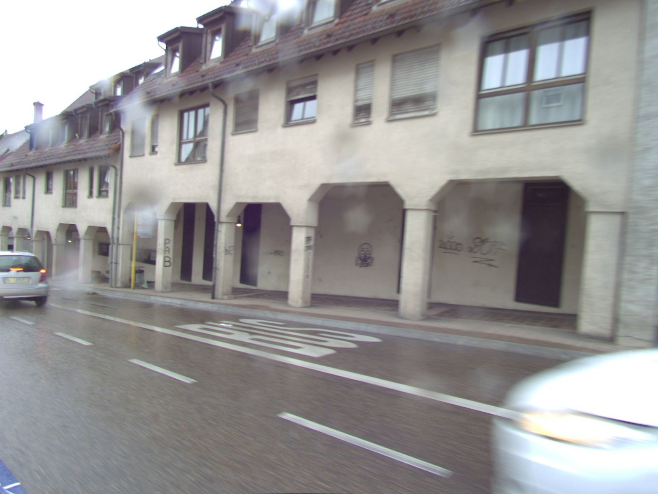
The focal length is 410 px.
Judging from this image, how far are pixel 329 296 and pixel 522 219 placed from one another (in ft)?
21.2

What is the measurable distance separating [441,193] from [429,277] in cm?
186

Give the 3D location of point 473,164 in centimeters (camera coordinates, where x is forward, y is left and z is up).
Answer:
(856, -293, 163)

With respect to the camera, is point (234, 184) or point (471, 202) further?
point (234, 184)

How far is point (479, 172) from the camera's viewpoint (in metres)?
8.49

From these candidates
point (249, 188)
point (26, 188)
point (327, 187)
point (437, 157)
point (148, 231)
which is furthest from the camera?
point (26, 188)

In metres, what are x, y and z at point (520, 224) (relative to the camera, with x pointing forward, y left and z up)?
(10.84, -4.89, 0.57)

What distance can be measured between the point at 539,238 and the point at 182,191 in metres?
11.5

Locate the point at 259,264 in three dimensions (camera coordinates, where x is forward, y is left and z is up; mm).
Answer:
(16450, 2814, -698)

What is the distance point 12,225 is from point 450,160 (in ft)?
96.8

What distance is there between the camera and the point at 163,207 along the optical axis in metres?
15.4

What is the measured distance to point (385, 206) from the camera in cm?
1313

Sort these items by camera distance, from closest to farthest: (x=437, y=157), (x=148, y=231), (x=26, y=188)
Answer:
(x=437, y=157), (x=148, y=231), (x=26, y=188)

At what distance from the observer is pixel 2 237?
28074 mm

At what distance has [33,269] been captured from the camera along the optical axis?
10719 millimetres

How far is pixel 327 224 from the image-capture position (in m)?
14.4

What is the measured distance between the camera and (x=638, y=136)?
22.4 ft

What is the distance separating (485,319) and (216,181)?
29.8 feet

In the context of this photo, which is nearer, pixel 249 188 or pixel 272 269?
pixel 249 188

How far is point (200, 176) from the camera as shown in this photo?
14.0 m

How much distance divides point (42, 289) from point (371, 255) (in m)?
9.58

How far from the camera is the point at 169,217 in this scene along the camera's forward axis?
15.6 metres

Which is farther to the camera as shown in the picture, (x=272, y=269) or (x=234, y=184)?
(x=272, y=269)
